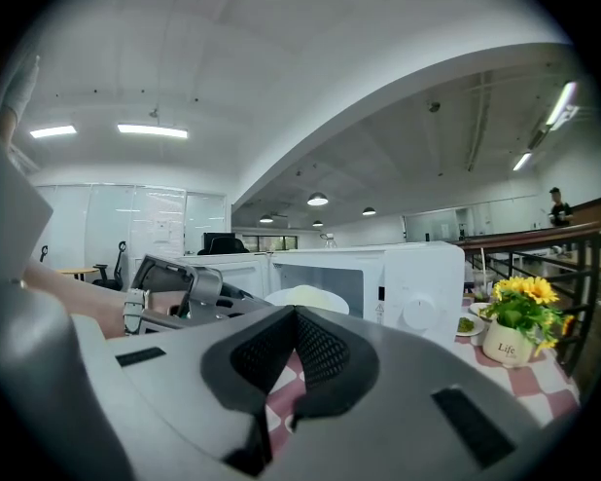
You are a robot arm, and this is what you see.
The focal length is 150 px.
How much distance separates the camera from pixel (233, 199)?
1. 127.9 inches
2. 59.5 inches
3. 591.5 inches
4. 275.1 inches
1
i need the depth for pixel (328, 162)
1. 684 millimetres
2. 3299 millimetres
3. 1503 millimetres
2
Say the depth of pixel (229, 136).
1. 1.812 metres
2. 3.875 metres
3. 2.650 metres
3
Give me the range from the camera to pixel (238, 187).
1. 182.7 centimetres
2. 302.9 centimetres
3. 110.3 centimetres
2
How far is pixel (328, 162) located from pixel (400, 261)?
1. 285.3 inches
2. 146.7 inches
2
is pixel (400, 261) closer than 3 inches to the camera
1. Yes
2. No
2
